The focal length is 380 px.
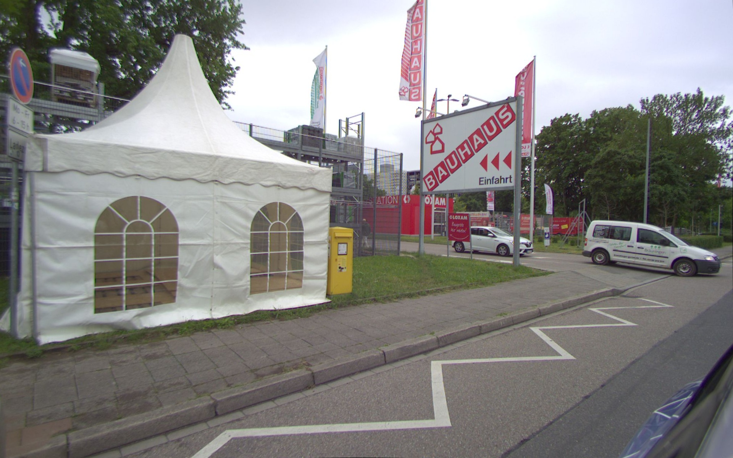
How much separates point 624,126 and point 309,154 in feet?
219

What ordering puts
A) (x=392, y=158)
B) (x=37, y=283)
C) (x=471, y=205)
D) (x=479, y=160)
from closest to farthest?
(x=37, y=283), (x=479, y=160), (x=392, y=158), (x=471, y=205)

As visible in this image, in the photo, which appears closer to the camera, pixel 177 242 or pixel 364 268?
pixel 177 242

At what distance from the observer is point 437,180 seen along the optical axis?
14.8 m

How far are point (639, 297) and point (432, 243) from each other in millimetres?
19667

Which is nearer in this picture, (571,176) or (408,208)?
(408,208)

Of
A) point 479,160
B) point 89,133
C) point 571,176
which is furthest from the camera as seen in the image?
point 571,176

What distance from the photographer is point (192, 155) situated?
5.37 m

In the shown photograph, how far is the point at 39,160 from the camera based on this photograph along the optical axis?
171 inches

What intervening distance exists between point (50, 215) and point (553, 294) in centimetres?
906

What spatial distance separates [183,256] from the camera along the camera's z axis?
5.32 metres

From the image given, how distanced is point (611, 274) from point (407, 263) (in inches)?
275

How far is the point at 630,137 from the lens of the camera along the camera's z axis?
51115mm

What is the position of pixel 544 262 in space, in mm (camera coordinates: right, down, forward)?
(7543, 1497, 15619)

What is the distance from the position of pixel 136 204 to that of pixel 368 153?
10027 mm

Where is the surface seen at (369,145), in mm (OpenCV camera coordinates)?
(282, -2813, 14098)

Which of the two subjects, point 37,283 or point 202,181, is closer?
point 37,283

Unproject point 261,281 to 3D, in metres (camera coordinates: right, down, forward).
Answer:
(-1.99, 1.09, 7.53)

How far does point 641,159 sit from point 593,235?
1439 inches

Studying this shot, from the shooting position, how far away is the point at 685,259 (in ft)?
44.2

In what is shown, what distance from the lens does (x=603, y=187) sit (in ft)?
164

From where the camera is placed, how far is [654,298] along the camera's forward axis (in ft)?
29.0

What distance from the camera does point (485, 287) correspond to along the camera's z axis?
910 centimetres
